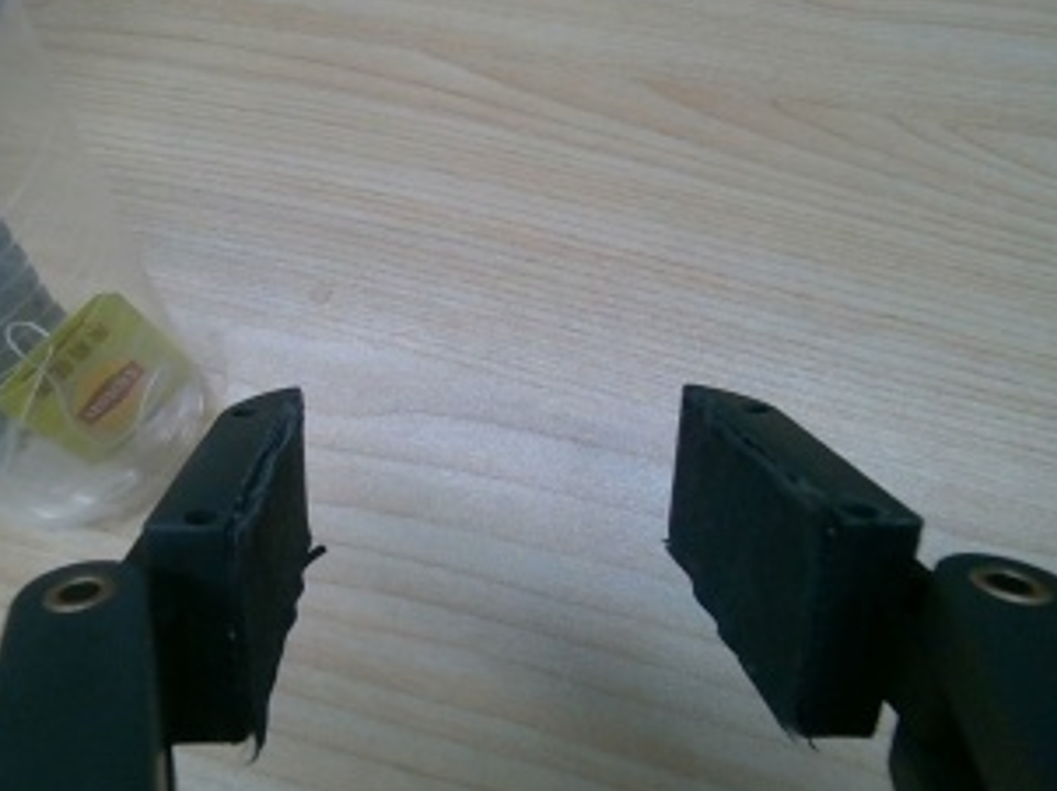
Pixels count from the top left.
The picture puts the yellow tag at a depth of 14.0 cm.
Side to side, the width of the yellow tag is about 2.7 cm.
